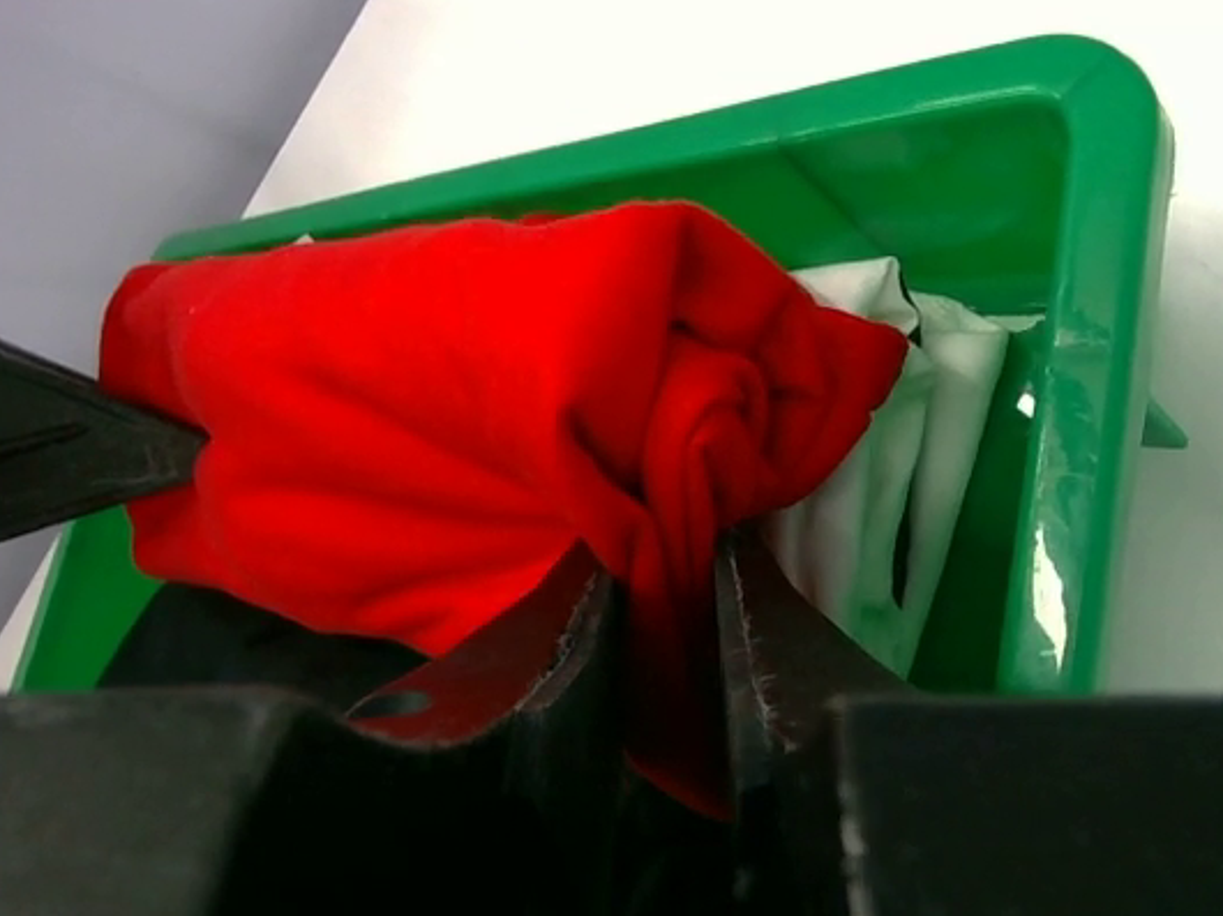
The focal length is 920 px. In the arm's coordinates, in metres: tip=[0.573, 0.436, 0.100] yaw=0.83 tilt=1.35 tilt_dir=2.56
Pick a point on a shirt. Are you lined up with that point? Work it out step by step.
Shirt: at (430, 407)
Going straight down, the gripper lands at: (676, 528)
Offset right in the picture ≈ -0.016 m
Offset up in the picture ≈ 0.013 m
Picture right, in the arm's axes = (cos(yaw), sin(yaw)) = (cos(0.83), sin(0.83)) = (0.675, 0.738)
Picture up, in the arm's axes = (-sin(yaw), cos(yaw)) = (-0.738, 0.675)
Move = offset right × picture right + offset up × picture up = -0.016 × (0.675, 0.738) + 0.013 × (-0.738, 0.675) = (-0.020, -0.003) m
Goal = tip + move = (0.573, 0.436) + (-0.020, -0.003) = (0.553, 0.433) m
Length of the move = √((-0.020)² + (-0.003)²) = 0.02022 m
Lined up (within 0.02 m)? 0.02022 ≥ 0.02, so no
